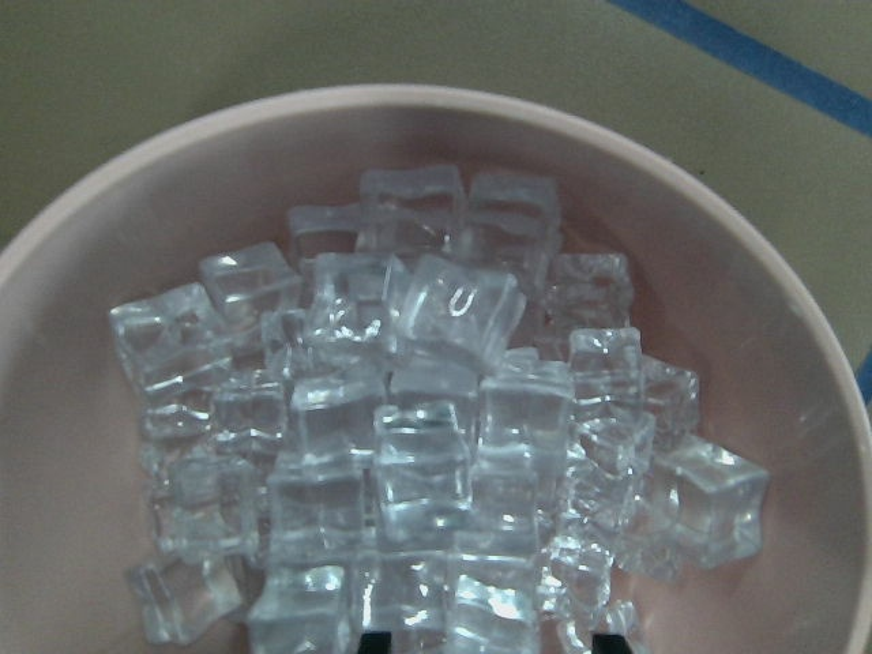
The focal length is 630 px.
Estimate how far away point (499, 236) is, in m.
0.15
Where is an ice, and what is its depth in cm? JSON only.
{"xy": [183, 598], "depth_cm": 18.5}
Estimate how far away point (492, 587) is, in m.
0.17
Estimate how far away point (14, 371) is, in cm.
13.5
